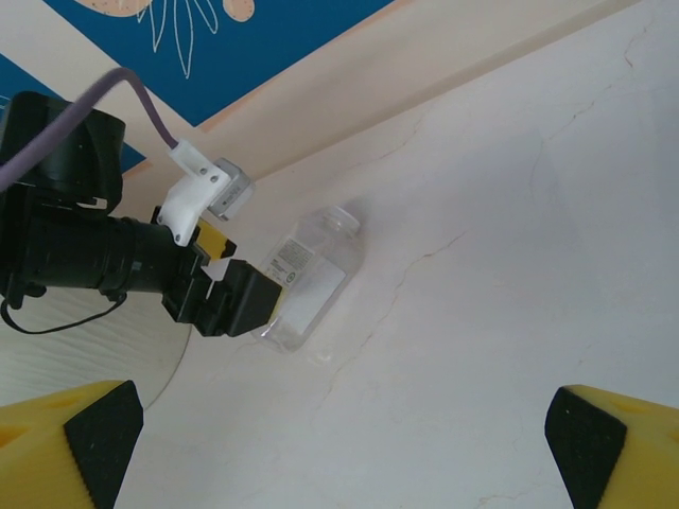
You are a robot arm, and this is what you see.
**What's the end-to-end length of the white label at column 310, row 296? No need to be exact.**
0.09 metres

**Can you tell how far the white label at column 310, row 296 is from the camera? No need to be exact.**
0.48 metres

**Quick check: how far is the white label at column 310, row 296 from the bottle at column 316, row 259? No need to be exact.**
0.05 metres

